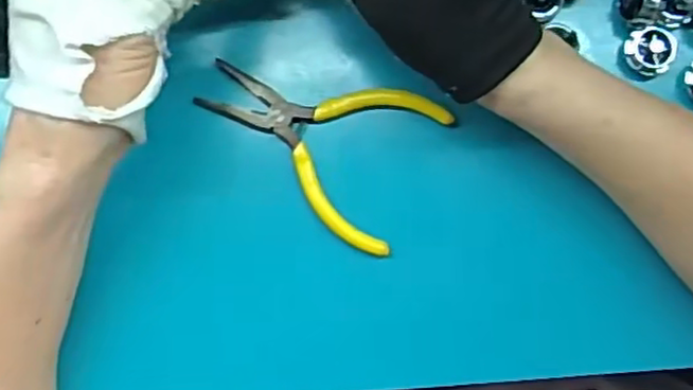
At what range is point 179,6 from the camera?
0.303m

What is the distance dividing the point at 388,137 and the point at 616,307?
156mm

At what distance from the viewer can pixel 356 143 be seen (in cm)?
38.4

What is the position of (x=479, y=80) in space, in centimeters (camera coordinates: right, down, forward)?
(5.9, -5.0, 30.7)

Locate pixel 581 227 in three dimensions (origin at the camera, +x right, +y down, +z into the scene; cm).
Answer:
(12.3, 1.6, 37.0)

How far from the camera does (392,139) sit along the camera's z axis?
1.250 feet

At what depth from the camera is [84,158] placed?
0.305m

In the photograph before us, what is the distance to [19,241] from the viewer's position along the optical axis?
30.7cm

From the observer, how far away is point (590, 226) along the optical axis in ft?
1.200

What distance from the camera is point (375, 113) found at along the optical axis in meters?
0.373

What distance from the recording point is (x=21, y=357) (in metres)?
0.329

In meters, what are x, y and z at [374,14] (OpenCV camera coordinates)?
(0.013, -0.078, 0.307)

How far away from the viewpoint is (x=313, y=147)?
0.384 meters
